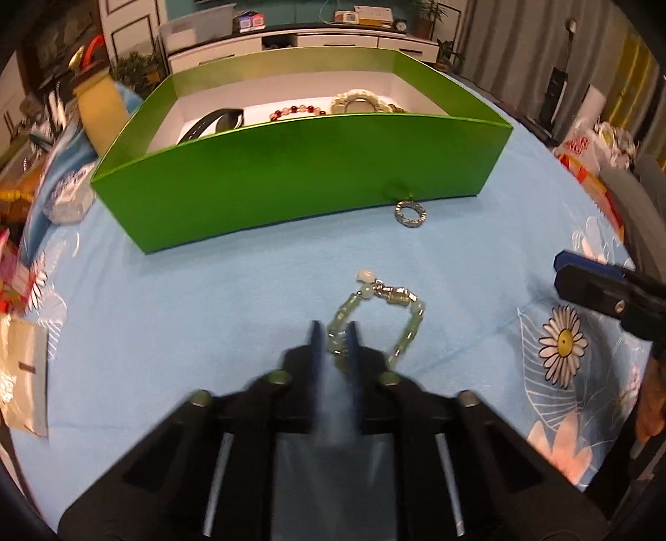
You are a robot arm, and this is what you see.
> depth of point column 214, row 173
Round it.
12 cm
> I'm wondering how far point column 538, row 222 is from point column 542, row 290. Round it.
8 cm
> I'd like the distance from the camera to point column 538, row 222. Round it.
18 cm
